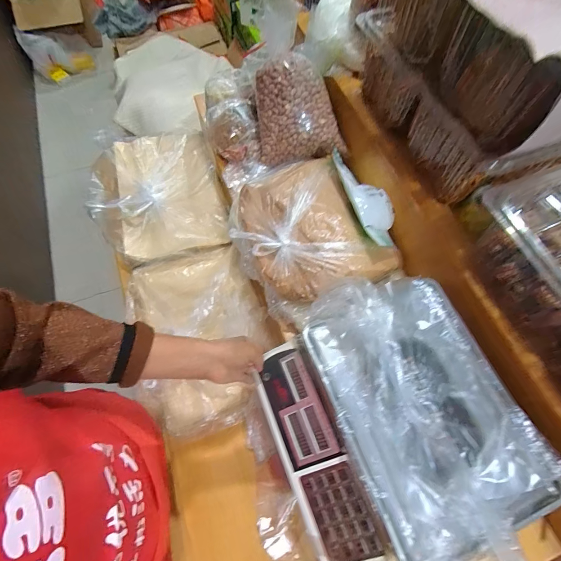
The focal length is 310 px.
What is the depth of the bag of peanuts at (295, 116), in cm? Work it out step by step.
Opposite edges: (290, 51), (309, 159)
Real size ≈ 24.7 cm
Size in pixels = √((309 − 290)² + (159 − 51)²) = 110 px
Depth = focal length × real size ÷ size in pixels = 310 × 24.7 ÷ 110 = 69.6 cm
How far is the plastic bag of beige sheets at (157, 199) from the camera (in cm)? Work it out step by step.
Opposite edges: (88, 213), (218, 181)
Real size ≈ 36.0 cm
Size in pixels = √((218 − 88)² + (213 − 181)²) = 134 px
Depth = focal length × real size ÷ size in pixels = 310 × 36.0 ÷ 134 = 83.3 cm
